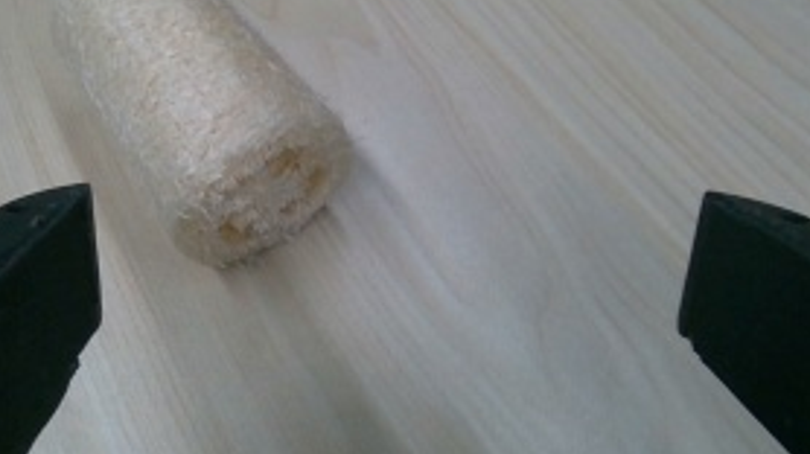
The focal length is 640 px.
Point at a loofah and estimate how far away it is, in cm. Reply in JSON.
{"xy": [196, 112], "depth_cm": 13.6}
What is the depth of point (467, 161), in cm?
18.4
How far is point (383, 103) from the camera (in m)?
0.195
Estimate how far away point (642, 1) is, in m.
0.217
